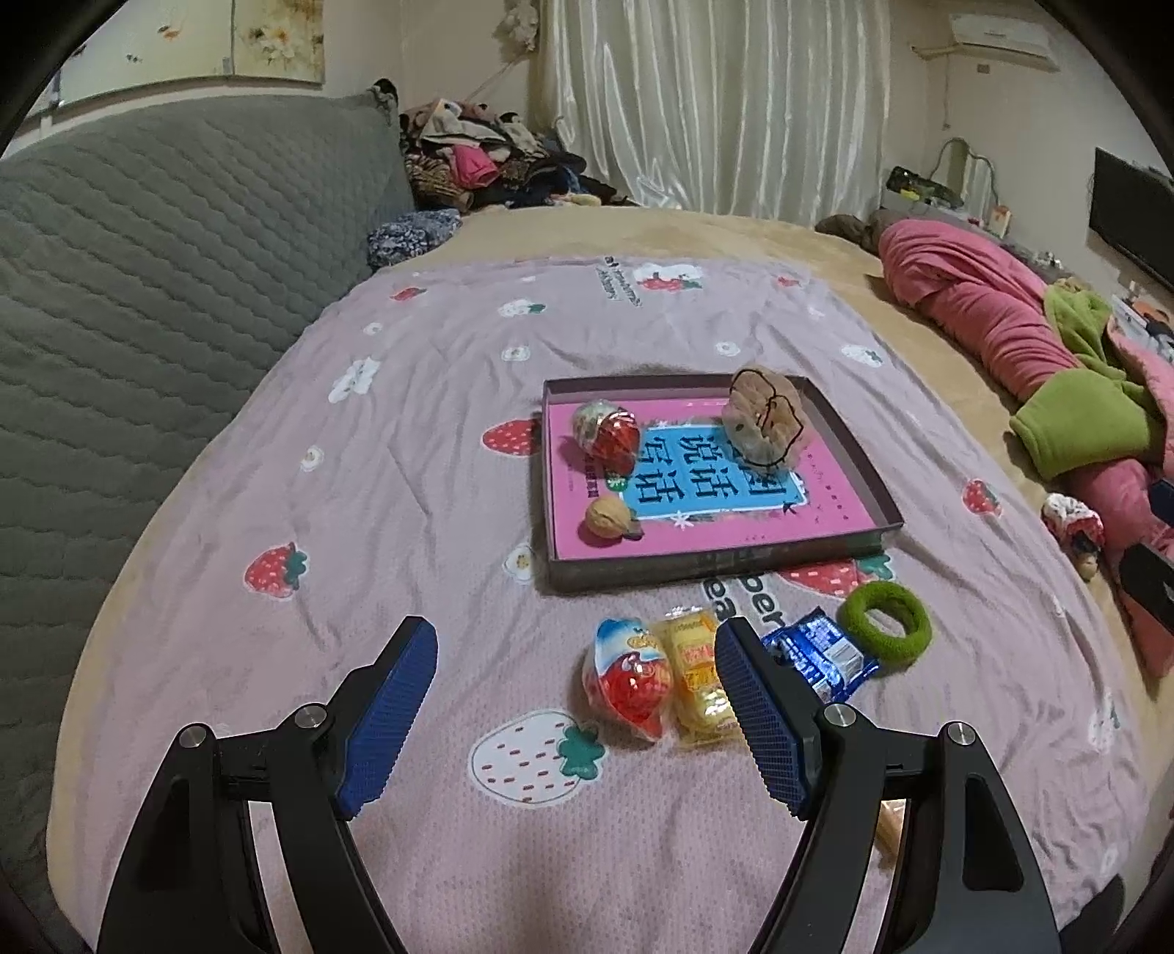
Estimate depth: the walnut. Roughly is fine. Relative to the camera, the walnut sits at a depth of 13 inches.
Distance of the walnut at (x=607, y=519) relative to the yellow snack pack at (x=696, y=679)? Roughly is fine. The distance separating the yellow snack pack and the walnut is roughly 6 inches.
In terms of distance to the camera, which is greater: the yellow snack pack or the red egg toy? Of the yellow snack pack and the red egg toy, the one with the larger depth is the red egg toy.
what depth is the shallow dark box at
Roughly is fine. From the lens, the shallow dark box is about 15 inches away.
